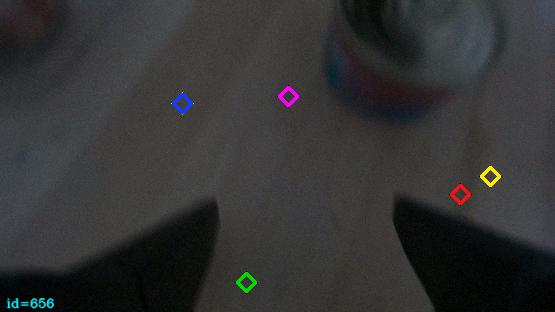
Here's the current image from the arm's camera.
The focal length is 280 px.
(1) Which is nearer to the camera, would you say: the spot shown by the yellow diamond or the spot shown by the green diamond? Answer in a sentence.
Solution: The closer one is the spot shown by the green diamond.
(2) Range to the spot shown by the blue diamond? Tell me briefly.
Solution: Around 6.1 inches.
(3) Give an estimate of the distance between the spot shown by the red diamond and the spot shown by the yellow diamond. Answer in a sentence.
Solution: I'd say 0.9 inches.
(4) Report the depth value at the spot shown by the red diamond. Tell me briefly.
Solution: Roughly 6.0 inches from the viewpoint.
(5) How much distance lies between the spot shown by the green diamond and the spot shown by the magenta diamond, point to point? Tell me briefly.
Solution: Estimated: 4.0 inches.
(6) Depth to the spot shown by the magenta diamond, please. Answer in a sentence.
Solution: The spot shown by the magenta diamond sits about 6.4 inches away.
